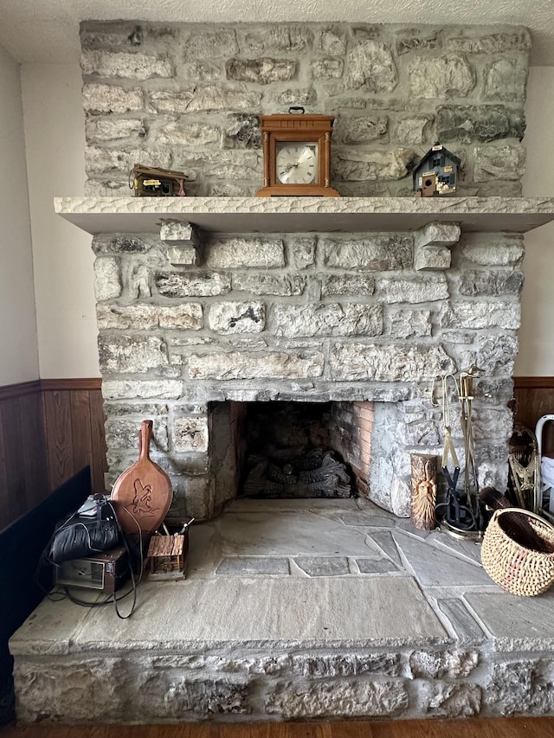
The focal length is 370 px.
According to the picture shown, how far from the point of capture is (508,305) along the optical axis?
162 cm

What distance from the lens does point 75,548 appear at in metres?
1.26

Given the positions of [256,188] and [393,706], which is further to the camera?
[256,188]

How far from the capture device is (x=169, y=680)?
1137 mm

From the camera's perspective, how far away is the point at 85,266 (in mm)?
1914

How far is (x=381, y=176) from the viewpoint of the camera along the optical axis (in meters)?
1.58

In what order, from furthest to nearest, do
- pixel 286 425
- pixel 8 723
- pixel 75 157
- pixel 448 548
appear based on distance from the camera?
pixel 286 425 > pixel 75 157 > pixel 448 548 > pixel 8 723

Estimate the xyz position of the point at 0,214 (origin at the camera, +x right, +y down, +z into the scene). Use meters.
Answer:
(-1.26, -0.70, 1.69)

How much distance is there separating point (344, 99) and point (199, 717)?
7.57 ft

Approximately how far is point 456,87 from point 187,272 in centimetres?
137

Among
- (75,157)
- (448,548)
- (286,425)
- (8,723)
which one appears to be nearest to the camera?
(8,723)

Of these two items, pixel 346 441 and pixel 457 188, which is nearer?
pixel 457 188

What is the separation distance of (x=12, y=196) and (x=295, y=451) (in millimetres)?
1975

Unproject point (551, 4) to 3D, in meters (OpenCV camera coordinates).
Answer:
(1.06, -1.40, 1.43)

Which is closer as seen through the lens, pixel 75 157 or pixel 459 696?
pixel 459 696

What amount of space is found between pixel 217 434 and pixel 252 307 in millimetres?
673

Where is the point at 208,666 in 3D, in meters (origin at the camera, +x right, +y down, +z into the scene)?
(-0.21, 0.90, 1.12)

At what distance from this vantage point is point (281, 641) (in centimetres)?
111

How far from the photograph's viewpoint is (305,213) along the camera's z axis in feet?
4.50

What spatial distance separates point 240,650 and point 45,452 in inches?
57.9

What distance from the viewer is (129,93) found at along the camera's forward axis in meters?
1.53

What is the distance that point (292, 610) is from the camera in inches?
48.3

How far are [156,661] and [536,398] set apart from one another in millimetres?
2138
